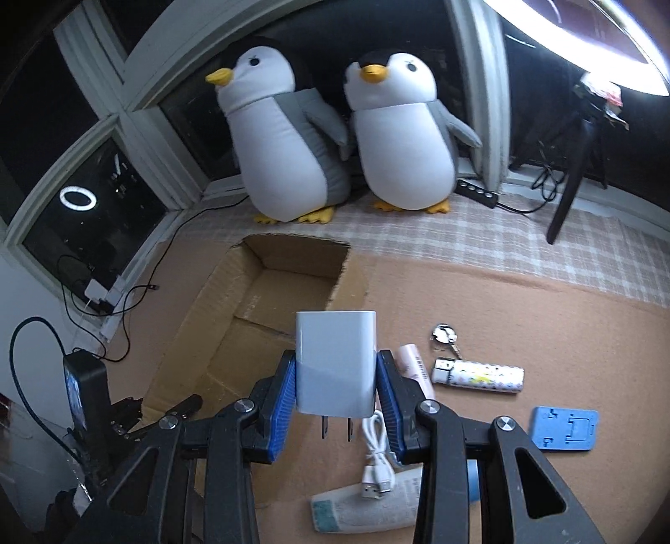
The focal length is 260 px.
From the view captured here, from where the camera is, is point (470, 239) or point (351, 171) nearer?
point (470, 239)

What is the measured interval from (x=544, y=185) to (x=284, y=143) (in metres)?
0.374

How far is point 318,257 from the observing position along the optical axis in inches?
10.90

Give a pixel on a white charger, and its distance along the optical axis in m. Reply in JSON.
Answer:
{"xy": [335, 364], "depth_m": 0.103}

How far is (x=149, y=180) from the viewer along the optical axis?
1.718ft

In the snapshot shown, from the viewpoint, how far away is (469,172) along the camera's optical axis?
1.054ft

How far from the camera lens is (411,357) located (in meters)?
0.204

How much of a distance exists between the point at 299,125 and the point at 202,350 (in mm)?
306

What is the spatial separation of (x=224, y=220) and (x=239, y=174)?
0.520 ft

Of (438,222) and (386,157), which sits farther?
(438,222)

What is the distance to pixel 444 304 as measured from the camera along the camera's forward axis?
0.240 m

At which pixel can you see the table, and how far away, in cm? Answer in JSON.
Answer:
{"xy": [545, 293], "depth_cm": 20.4}

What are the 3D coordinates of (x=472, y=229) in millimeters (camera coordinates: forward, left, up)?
(282, -167, 75)

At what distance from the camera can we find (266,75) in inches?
8.96

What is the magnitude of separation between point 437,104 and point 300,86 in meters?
0.176

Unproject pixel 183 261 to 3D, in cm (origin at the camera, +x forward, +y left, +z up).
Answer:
(46.2, 31.2, 5.9)

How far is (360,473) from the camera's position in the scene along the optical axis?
17.7 cm

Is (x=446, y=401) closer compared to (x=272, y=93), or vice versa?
(x=446, y=401)

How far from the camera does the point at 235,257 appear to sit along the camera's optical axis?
0.311 meters
